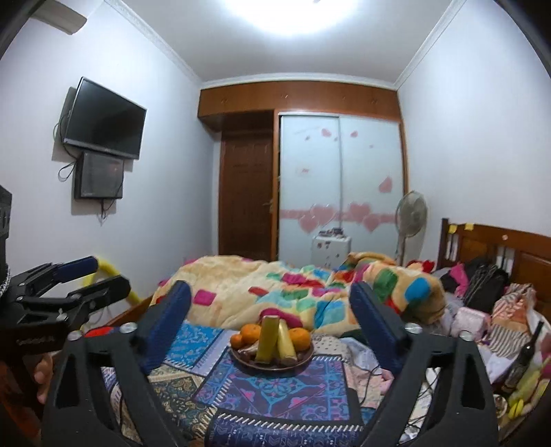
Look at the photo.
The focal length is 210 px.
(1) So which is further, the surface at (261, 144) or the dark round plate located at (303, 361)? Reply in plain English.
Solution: The surface at (261, 144) is more distant.
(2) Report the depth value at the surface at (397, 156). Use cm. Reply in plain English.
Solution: Its depth is about 205cm.
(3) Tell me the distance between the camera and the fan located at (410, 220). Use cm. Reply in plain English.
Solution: Somewhere near 162cm.
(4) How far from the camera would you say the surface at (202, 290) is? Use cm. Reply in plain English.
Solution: 87cm, roughly.
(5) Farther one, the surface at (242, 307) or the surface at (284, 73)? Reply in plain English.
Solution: The farther one is the surface at (284, 73).
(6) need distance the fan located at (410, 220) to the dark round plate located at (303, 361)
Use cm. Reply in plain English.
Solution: Just about 175cm.
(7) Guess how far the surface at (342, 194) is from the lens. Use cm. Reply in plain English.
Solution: 222cm or so.
